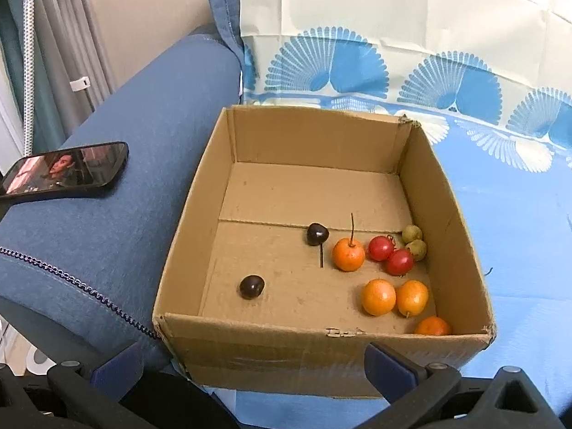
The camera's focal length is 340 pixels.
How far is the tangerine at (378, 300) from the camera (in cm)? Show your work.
Actual size: about 3.8 cm
Opposite edges: (378, 278), (378, 315)
Size in the image = 315 - 278 = 37 px
Distance = focal length * actual size / size in the image = 340 * 3.8 / 37 = 34.9 cm
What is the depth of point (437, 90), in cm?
60.2
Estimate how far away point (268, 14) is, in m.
0.566
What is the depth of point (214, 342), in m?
0.259
